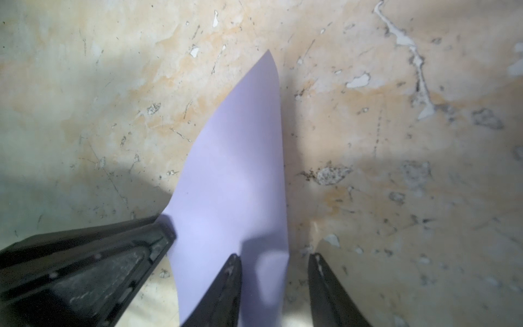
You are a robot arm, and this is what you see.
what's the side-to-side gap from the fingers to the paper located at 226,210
1.1 in to the left, approximately.
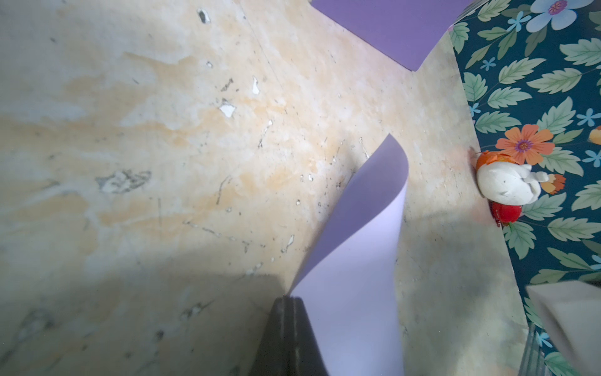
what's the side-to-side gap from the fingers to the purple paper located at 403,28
4.9 in to the right, approximately.
